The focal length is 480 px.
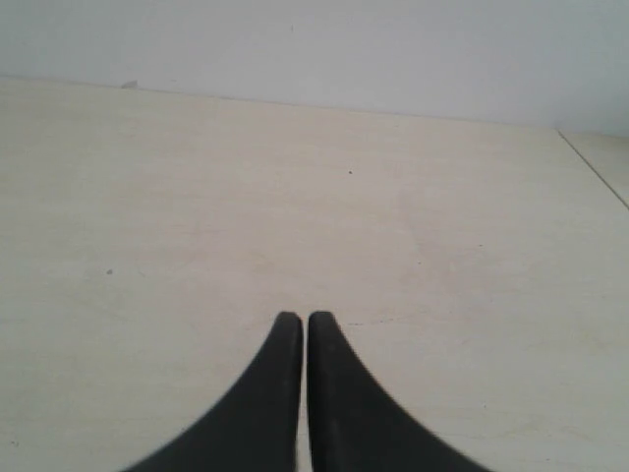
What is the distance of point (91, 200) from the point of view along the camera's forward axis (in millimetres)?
437

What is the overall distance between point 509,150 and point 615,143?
0.173m

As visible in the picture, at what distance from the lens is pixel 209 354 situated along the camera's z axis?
1.035 ft

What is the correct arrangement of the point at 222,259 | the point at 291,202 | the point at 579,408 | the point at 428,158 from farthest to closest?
the point at 428,158 > the point at 291,202 > the point at 222,259 > the point at 579,408

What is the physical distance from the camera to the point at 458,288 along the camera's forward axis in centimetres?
39.1

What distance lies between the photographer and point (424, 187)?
1.691 feet

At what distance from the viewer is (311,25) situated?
59.3 centimetres

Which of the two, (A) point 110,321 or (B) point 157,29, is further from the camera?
(B) point 157,29

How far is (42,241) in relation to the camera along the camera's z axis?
38.7 centimetres

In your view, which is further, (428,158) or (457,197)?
(428,158)

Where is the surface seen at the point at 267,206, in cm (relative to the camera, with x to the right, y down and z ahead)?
(-4.3, -0.8, 45.6)

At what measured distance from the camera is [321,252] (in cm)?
41.0

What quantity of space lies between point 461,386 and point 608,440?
0.089m

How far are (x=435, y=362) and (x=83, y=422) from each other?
219 mm

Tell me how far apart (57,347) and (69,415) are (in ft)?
0.169

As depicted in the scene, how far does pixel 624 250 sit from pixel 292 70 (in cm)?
42.3

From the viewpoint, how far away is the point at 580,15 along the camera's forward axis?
581 millimetres

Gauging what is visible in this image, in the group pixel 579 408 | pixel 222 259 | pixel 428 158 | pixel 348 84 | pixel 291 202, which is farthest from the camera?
pixel 348 84

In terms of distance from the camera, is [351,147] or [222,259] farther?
[351,147]

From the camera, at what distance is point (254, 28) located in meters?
0.596

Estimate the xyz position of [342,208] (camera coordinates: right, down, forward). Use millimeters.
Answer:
(28, -6, 466)

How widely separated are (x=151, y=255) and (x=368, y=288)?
0.173 metres

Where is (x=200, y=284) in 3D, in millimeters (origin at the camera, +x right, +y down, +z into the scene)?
(-85, 52, 366)
